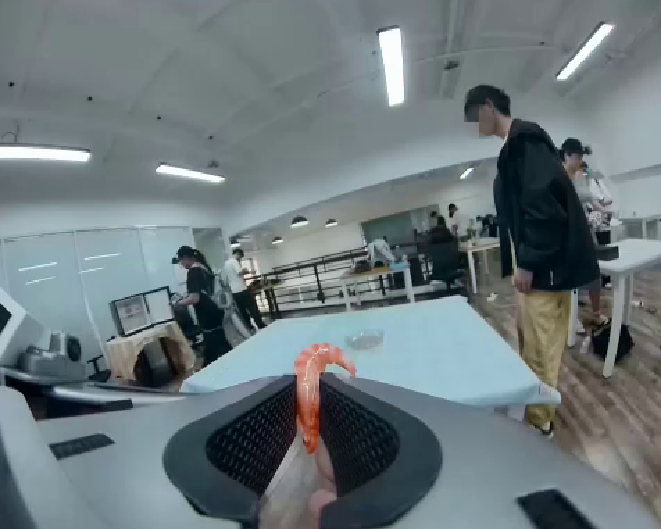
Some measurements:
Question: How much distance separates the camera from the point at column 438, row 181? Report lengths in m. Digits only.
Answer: 5.00

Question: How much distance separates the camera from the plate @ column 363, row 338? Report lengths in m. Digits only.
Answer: 0.83

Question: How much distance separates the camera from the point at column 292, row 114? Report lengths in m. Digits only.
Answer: 3.13

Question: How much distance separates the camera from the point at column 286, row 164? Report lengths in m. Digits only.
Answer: 3.93

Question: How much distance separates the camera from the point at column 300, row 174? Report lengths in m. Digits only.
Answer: 3.88

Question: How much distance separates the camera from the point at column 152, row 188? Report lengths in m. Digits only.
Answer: 2.90

